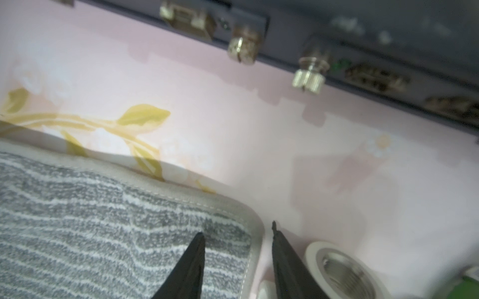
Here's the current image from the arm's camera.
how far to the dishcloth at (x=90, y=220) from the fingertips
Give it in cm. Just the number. 9.6
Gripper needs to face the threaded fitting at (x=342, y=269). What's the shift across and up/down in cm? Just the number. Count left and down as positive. [-5.5, 0.5]
